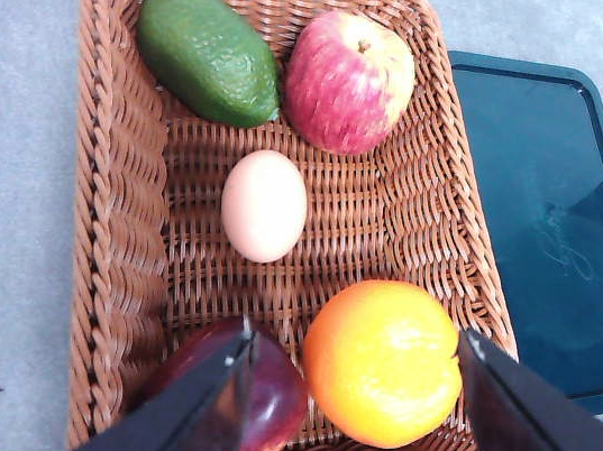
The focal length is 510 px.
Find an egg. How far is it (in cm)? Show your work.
Location: (265, 204)
Edges: (264, 150), (264, 263)
Apparent span = 263 - 150 = 113 px
True span ~ 5.8 cm
Distance from the camera = focal length * true span / apparent span = 510 * 5.8 / 113 = 26.2 cm
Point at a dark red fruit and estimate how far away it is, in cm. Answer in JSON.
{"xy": [270, 397], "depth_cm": 20.3}
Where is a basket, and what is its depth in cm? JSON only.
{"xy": [113, 235], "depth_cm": 21.2}
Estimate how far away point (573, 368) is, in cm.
34.4
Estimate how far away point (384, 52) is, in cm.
27.3
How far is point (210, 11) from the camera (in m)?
0.256
